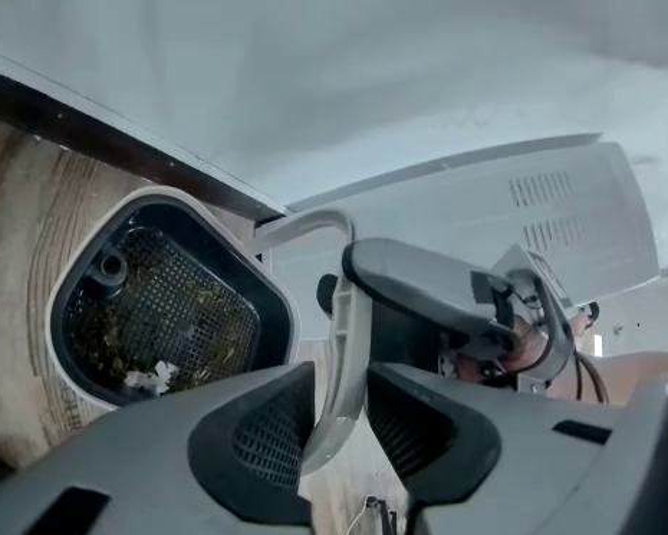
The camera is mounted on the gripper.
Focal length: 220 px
Find the distance between pixel (x=365, y=120) and the camera. In metres, please. Round it. -> roughly 0.25 metres
Find the distance between pixel (x=345, y=68) and the camera. In metres, please. Round it. -> roughly 0.17 metres
Find the distance between pixel (x=398, y=265) and the camera. In metres, please. Round it. -> roughly 0.10 metres
For my depth test, please say which of pixel (x=428, y=209) and pixel (x=344, y=298) is the farther object. -> pixel (x=428, y=209)
What's the distance from my viewpoint to pixel (x=522, y=128) in metres? Round it. -> roughly 0.24 metres
